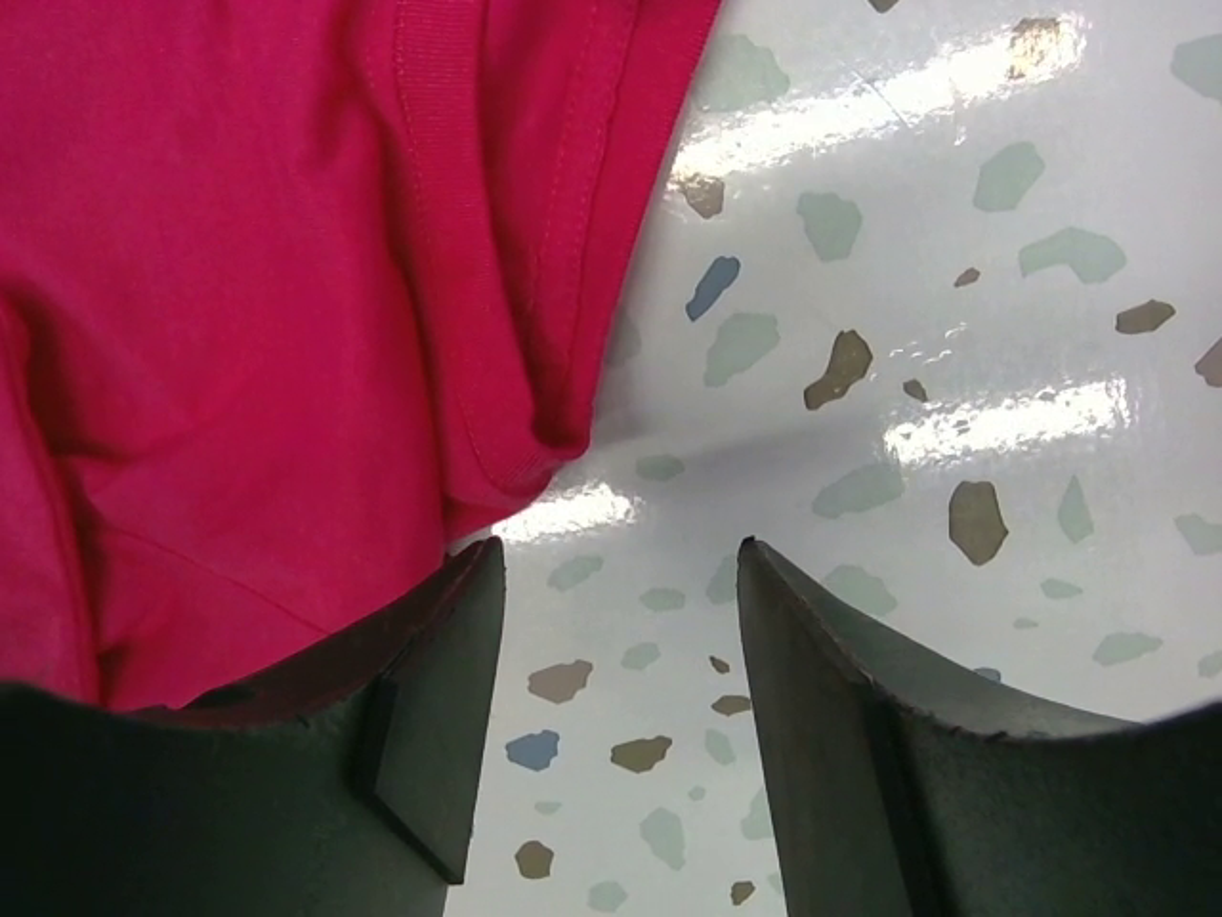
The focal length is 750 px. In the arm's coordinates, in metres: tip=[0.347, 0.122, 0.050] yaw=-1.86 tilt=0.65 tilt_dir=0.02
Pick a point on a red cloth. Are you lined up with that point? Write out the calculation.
Red cloth: at (316, 237)
Spot straight below the gripper: (657, 502)
Error right in the picture ≈ -0.071 m
Error up in the picture ≈ 0.063 m
Picture right, in the arm's axes = (cos(yaw), sin(yaw)) = (cos(-1.86), sin(-1.86)) = (-0.285, -0.958)
Picture up, in the arm's axes = (-sin(yaw), cos(yaw)) = (0.958, -0.285)
Move = error right × picture right + error up × picture up = -0.071 × (-0.285, -0.958) + 0.063 × (0.958, -0.285) = (0.081, 0.050) m
Goal = tip + move = (0.347, 0.122) + (0.081, 0.050) = (0.428, 0.172) m
Distance to move = √(0.081² + 0.050²) = 0.095 m
Lined up (within 0.02 m)? 0.095 ≥ 0.02, so no
